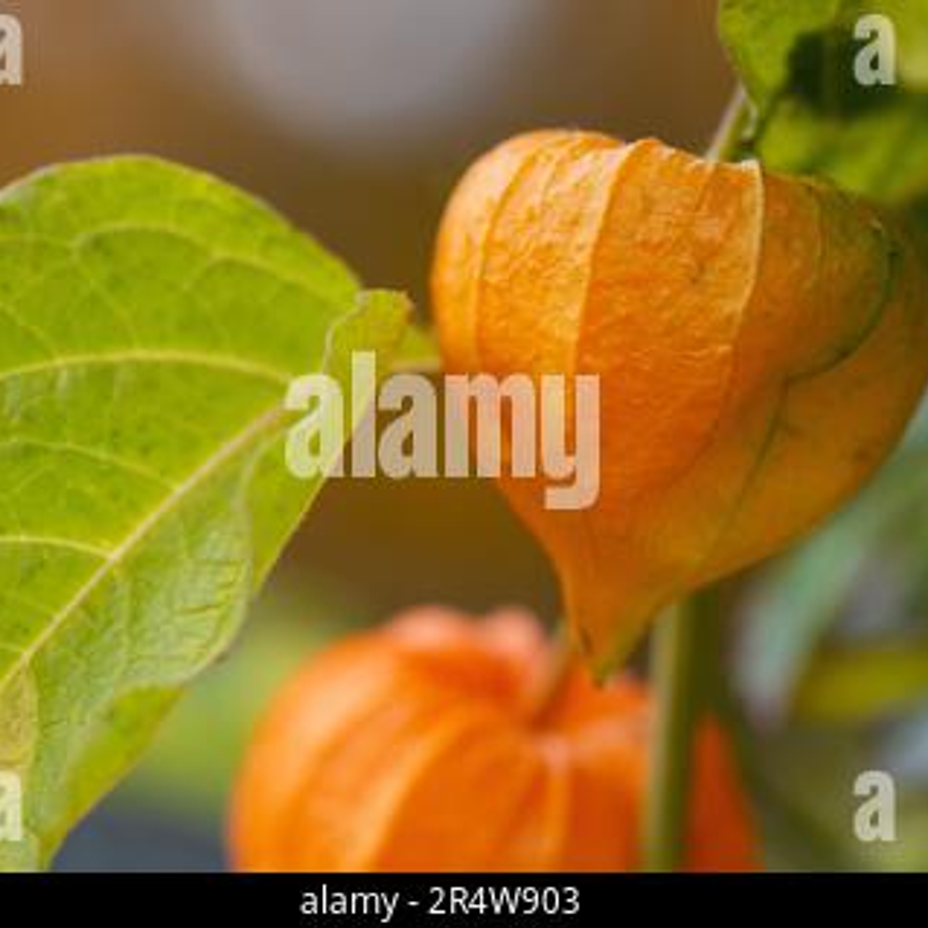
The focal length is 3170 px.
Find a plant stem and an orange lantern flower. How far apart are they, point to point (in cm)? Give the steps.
Plant stem: pixel (670, 737), depth ≈ 29.1 cm
Orange lantern flower: pixel (464, 760), depth ≈ 30.9 cm
Offset across the image ≈ 1.9 cm
Depth offset = 30.9 − 29.1 = 1.8 cm
Distance = √(offset across the image² + depth offset²) = √(1.9² + 1.8²) = 2.6 cm
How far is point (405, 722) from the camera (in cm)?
31.6
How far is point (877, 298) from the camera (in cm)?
24.2
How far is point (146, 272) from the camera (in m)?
0.271
